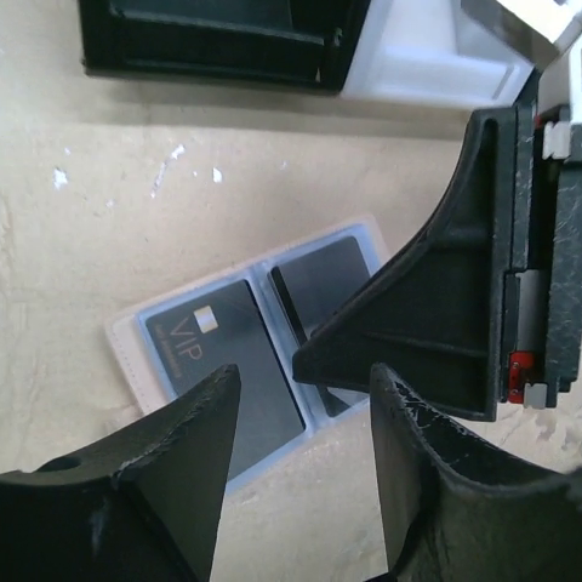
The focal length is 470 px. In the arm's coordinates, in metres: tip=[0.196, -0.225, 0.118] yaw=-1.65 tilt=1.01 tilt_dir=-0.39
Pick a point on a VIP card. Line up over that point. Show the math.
VIP card: pixel (209, 358)
Going straight down, the gripper lands at: (221, 363)
Error right in the image ≈ -0.007 m
Error up in the image ≈ 0.002 m
Image right, in the arm's axes = (cos(yaw), sin(yaw)) = (cos(-1.65), sin(-1.65)) = (-0.079, -0.997)
Image up, in the arm's axes = (-sin(yaw), cos(yaw)) = (0.997, -0.079)
Move = error right × image right + error up × image up = -0.007 × (-0.079, -0.997) + 0.002 × (0.997, -0.079) = (0.003, 0.007) m
Goal = tip + move = (0.196, -0.225) + (0.003, 0.007) = (0.199, -0.218) m
Distance to move = √(0.003² + 0.007²) = 0.008 m
Lined up already (within 0.02 m)? 0.008 < 0.02, so yes
